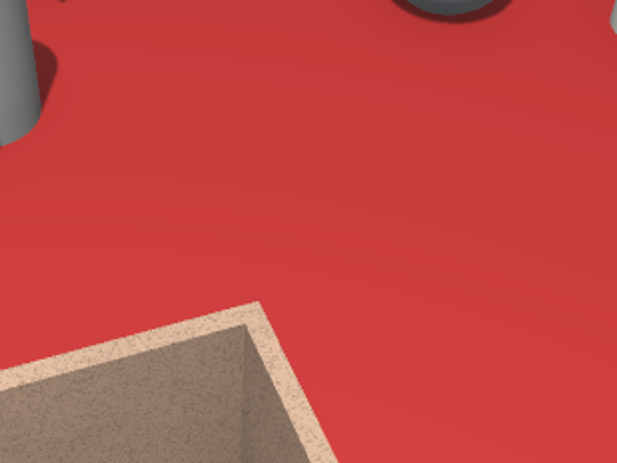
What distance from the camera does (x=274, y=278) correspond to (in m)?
0.558

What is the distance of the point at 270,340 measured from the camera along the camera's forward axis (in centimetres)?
37.9

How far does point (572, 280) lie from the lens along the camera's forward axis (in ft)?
1.875

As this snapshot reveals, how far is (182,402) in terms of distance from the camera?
1.318 feet

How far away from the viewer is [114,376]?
14.74 inches

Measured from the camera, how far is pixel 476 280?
567mm

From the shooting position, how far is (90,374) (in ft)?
1.208
